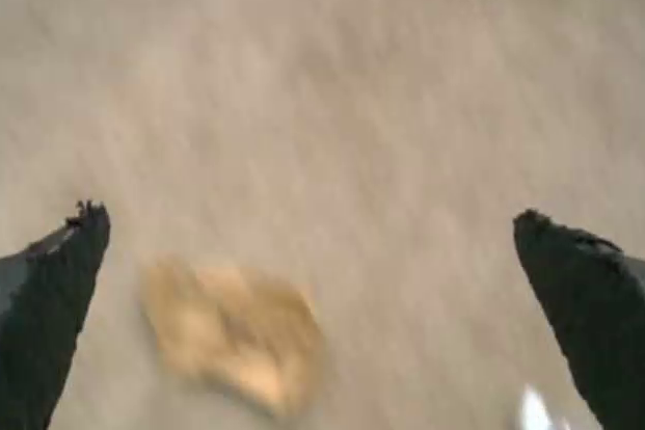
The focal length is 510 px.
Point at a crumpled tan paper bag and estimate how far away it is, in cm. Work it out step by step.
Position in the image: (231, 344)
Edge pixels: (139, 290), (322, 364)
Apparent span = √((322 - 139)² + (364 - 290)²) = 197 px
Actual span ≈ 19.8 cm
Depth = focal length × actual span / apparent span = 510 × 19.8 / 197 = 51.3 cm
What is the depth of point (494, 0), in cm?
99.3
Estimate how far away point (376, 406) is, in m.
0.504
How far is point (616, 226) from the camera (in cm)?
69.7
